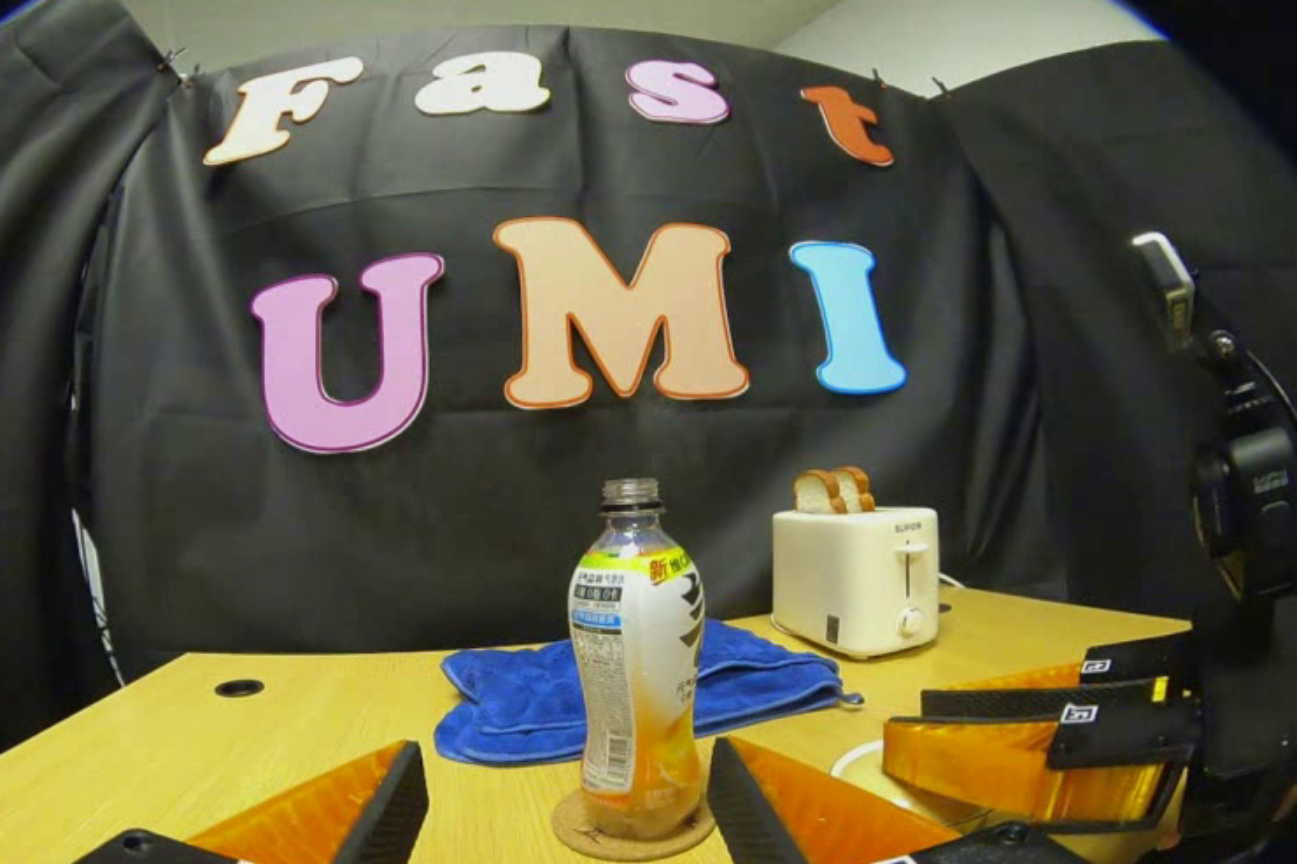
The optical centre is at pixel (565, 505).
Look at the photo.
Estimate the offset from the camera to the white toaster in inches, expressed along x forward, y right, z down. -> (20.5, 11.5, 2.5)
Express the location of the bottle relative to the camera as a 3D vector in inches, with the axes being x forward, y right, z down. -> (8.8, 1.1, 1.5)
